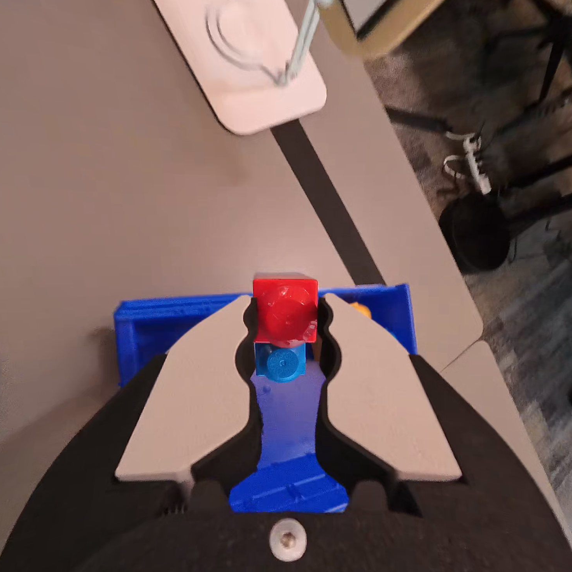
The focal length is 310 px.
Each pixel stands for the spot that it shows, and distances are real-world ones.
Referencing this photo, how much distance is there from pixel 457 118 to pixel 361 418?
1.96 m

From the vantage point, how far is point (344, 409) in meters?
0.07

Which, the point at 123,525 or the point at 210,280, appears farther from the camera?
the point at 210,280

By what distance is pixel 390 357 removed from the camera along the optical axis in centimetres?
9.1

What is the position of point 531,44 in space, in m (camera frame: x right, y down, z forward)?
(1.381, -1.335, 1.921)

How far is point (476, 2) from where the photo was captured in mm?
1806

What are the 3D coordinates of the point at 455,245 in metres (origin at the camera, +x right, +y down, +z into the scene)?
(0.759, -0.166, 1.427)

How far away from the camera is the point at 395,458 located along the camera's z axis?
6.2 cm

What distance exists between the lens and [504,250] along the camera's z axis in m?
1.51

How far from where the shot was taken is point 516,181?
1655mm

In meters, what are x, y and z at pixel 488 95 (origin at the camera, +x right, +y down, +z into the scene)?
(1.050, -0.965, 1.741)

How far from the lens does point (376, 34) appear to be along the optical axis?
0.869 ft

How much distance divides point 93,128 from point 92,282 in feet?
0.54

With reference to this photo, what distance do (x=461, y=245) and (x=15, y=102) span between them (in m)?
1.54

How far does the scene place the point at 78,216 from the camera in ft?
1.10

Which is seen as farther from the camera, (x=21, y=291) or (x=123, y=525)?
(x=21, y=291)

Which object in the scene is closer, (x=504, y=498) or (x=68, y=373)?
(x=504, y=498)

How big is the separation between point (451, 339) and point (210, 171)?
0.43m

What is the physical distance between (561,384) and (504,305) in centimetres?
59.5

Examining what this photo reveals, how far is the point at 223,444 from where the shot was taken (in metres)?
0.06

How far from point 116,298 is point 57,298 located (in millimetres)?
52
